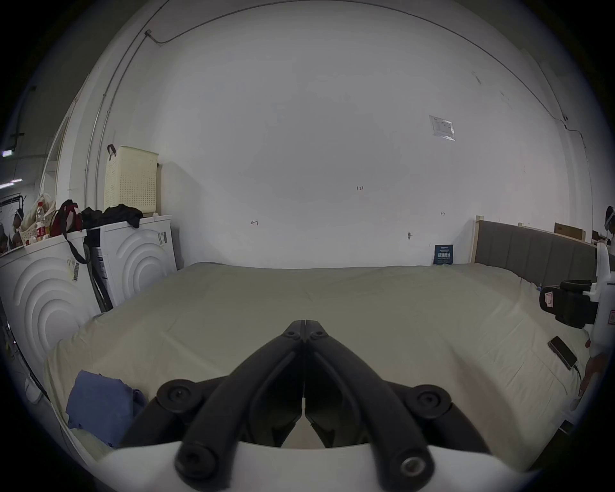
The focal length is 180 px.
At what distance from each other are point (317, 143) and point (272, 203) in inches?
18.03

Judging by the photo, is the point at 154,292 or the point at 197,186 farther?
the point at 197,186

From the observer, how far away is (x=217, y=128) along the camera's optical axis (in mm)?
977

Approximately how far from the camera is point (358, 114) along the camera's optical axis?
0.919 metres

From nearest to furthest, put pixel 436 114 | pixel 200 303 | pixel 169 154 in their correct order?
pixel 200 303 → pixel 436 114 → pixel 169 154

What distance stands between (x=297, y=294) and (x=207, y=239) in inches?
32.42

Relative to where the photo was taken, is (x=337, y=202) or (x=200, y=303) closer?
(x=200, y=303)

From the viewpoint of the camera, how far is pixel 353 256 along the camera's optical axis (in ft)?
3.606

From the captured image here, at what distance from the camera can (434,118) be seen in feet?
2.844

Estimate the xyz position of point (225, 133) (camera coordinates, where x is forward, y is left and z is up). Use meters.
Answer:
(0.983, 0.547, 0.758)

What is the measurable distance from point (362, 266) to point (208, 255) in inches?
40.59

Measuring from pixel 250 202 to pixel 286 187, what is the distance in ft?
0.791

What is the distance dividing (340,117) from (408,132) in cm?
46.2

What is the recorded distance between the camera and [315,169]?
3.317 ft

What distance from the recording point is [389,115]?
90.1 cm

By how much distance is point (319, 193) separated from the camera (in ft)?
3.407

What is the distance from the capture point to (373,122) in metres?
0.923

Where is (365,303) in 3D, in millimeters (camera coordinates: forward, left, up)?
(611, -206, -203)

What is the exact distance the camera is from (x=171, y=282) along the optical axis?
2.463 ft

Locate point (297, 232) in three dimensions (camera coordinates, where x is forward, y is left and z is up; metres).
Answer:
(1.090, 0.063, 0.089)

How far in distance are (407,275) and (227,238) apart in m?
1.103

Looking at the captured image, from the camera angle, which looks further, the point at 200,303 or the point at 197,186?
the point at 197,186

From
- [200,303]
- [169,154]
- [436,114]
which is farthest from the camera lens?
[169,154]
